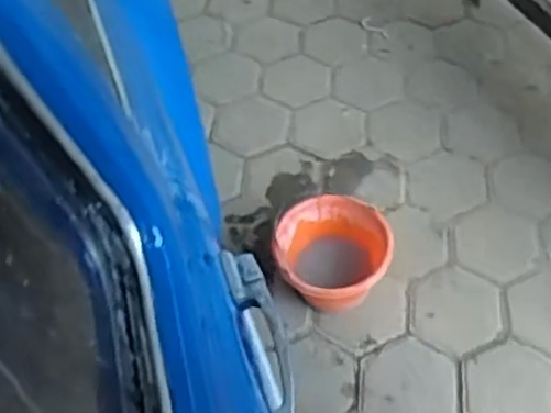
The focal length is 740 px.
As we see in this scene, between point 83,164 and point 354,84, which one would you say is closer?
point 83,164

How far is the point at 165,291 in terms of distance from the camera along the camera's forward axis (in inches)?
24.00

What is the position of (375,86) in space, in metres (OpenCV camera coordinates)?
(0.278, -0.334, 2.009)

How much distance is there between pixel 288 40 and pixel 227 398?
1.674 meters

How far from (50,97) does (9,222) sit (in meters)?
0.113

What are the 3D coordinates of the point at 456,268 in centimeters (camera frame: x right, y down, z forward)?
(40.8, 13.6, 165.5)

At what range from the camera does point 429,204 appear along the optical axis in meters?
1.753

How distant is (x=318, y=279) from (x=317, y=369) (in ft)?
0.796

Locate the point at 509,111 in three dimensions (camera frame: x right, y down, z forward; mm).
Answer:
(614, -249, 1880)

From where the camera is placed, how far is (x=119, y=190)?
0.577m

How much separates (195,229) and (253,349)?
0.123 meters

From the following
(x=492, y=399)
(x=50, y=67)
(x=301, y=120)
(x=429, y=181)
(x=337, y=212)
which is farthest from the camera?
(x=301, y=120)

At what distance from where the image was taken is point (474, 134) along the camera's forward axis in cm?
184.2

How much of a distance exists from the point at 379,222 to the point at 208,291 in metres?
0.965

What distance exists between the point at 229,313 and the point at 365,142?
1.280m

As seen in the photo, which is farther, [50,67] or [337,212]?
[337,212]

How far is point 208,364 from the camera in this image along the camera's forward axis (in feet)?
2.032

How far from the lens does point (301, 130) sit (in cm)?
199.3

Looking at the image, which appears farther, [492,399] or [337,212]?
[337,212]

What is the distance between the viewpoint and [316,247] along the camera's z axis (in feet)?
5.628

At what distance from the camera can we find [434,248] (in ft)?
5.551

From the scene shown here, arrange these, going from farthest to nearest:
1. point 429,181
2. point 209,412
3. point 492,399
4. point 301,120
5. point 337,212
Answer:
point 301,120 > point 429,181 > point 337,212 > point 492,399 > point 209,412

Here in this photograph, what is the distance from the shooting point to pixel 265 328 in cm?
71.9
